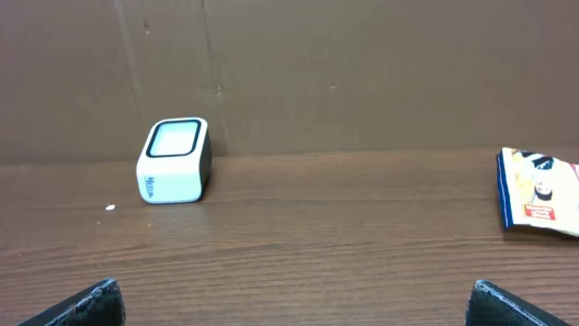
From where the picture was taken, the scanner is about 49.5 centimeters away.
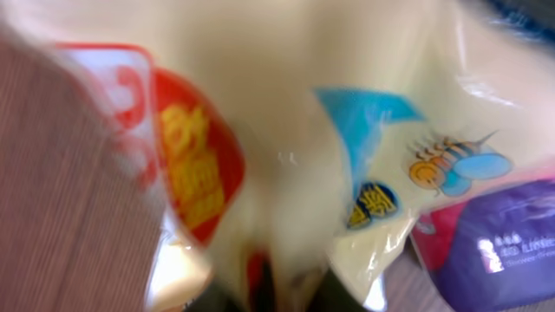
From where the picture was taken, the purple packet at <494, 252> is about 13.0 centimeters away.
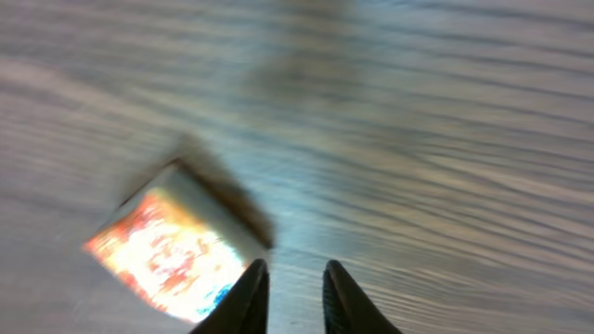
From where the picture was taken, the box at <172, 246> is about 13.8 centimeters away.
